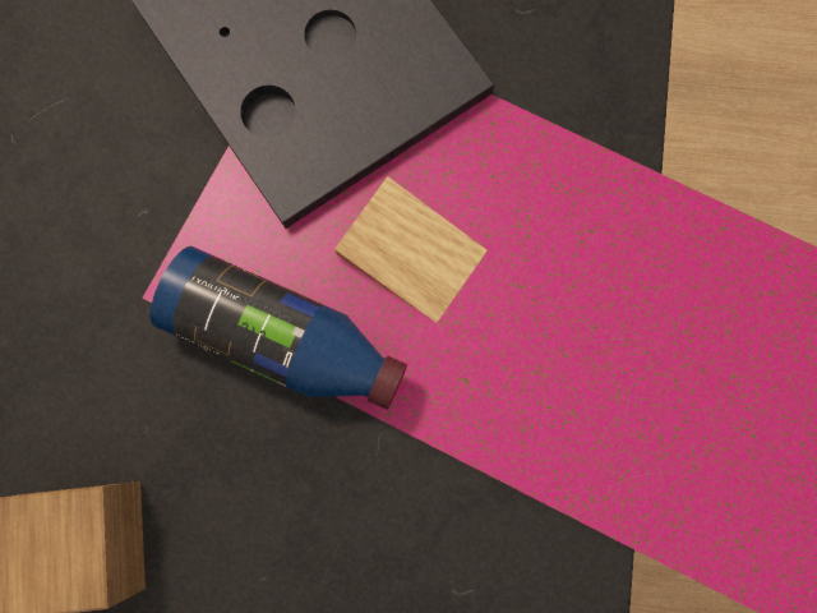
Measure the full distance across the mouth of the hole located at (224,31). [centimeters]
0.7 cm
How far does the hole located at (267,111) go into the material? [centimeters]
1.3 cm
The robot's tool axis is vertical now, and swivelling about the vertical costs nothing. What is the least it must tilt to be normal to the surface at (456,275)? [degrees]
11 degrees
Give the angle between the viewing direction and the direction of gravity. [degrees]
10 degrees
